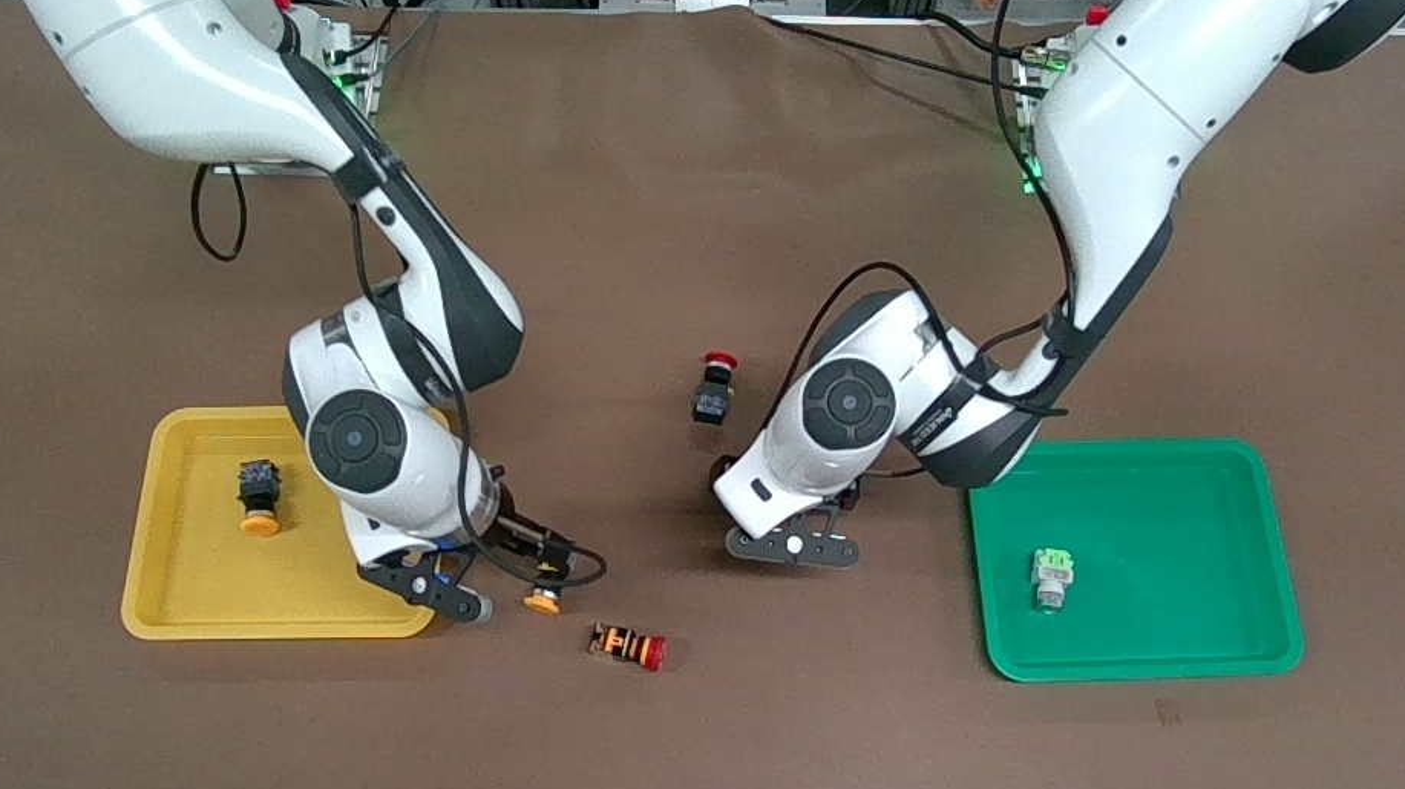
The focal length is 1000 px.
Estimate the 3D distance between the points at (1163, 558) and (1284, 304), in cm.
37.2
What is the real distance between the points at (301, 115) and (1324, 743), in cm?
110.3
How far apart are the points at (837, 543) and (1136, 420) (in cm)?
46.2
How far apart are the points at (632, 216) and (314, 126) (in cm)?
59.2
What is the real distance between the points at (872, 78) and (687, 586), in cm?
72.1
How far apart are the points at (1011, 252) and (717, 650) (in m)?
0.607
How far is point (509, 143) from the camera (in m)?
1.266
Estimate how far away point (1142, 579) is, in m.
1.083
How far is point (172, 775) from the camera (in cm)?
102.0
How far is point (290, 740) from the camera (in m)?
1.030
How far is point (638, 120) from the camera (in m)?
1.267
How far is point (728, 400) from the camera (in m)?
1.138
